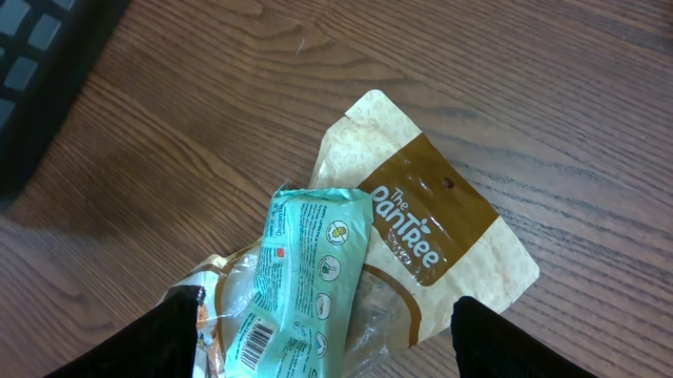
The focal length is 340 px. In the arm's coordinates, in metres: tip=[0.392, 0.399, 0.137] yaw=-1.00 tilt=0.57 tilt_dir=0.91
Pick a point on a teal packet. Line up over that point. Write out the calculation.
Teal packet: pixel (288, 344)
Going straight down, the gripper lands at: (370, 269)
Offset right in the image ≈ -0.043 m
Offset up in the image ≈ -0.040 m
Image right, in the arm's axes = (cos(yaw), sin(yaw)) = (cos(-1.00), sin(-1.00)) = (0.540, -0.841)
Image up, in the arm's axes = (-sin(yaw), cos(yaw)) = (0.841, 0.540)
Move = offset right × image right + offset up × image up = -0.043 × (0.540, -0.841) + (-0.040) × (0.841, 0.540) = (-0.057, 0.015) m
New position = tip + move = (0.392, 0.399) + (-0.057, 0.015) = (0.335, 0.414) m
Distance to move = √((-0.057)² + 0.015²) = 0.059 m
Lined up already (within 0.02 m)? 0.059 ≥ 0.02, so no
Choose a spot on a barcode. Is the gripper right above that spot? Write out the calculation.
Barcode: pixel (260, 335)
Going straight down, the gripper lands at: (370, 269)
Offset right in the image ≈ -0.065 m
Offset up in the image ≈ -0.040 m
Image right, in the arm's axes = (cos(yaw), sin(yaw)) = (cos(-1.00), sin(-1.00)) = (0.540, -0.841)
Image up, in the arm's axes = (-sin(yaw), cos(yaw)) = (0.841, 0.540)
Move = offset right × image right + offset up × image up = -0.065 × (0.540, -0.841) + (-0.040) × (0.841, 0.540) = (-0.069, 0.033) m
New position = tip + move = (0.392, 0.399) + (-0.069, 0.033) = (0.323, 0.432) m
Distance to move = √((-0.069)² + 0.033²) = 0.076 m
Lined up (within 0.02 m)? 0.076 ≥ 0.02, so no
